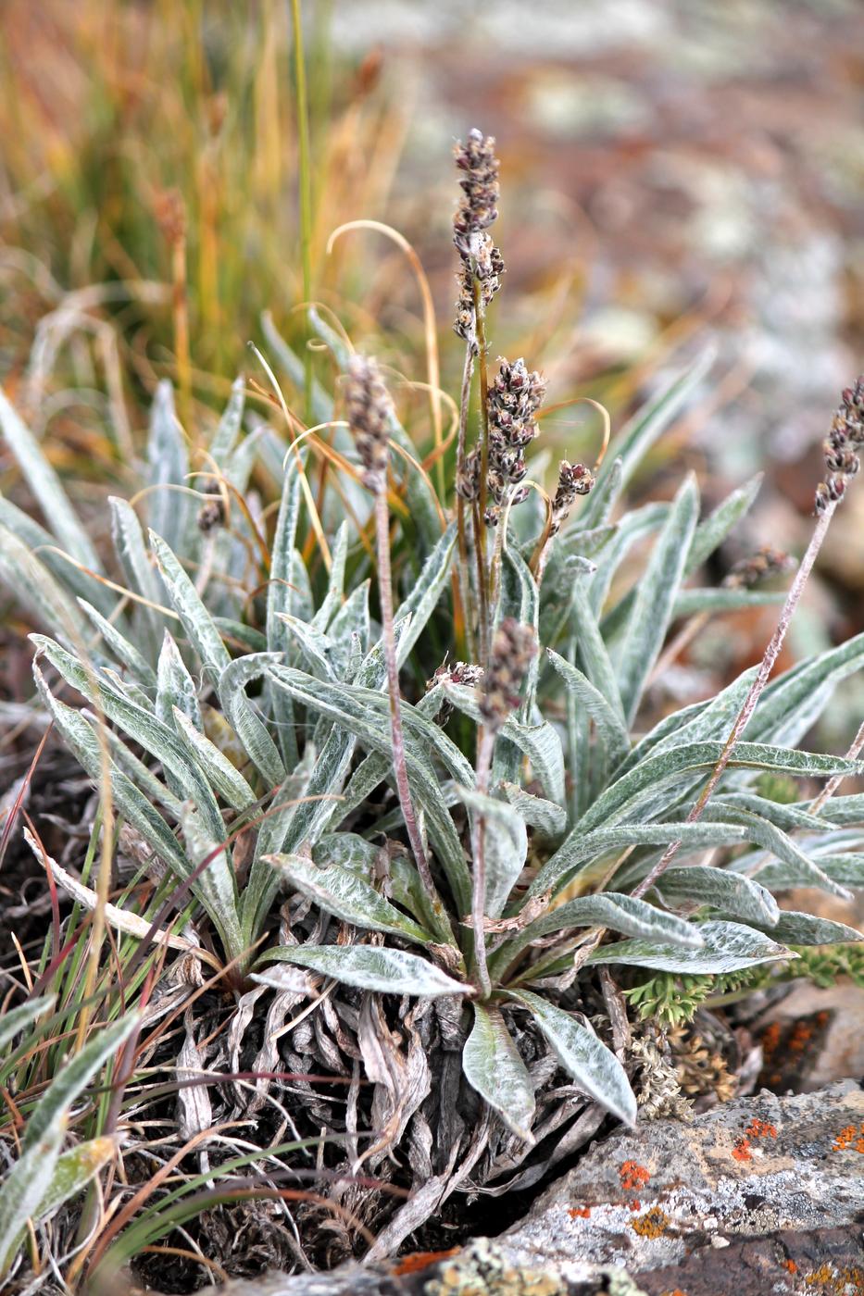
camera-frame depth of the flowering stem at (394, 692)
In camera coordinates, the flowering stem at (394, 692) has a depth of 0.209 m.
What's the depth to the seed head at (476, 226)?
The distance from the camera to the seed head at (476, 226) is 0.199 m.
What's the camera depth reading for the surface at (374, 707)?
Seen from the camera, the surface at (374, 707) lies at a depth of 0.233 m.
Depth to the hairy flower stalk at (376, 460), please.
The distance from the camera to the hairy flower stalk at (376, 460) is 0.186 m.
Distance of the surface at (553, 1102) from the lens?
The distance between the lens and the surface at (553, 1102) is 0.239 m.
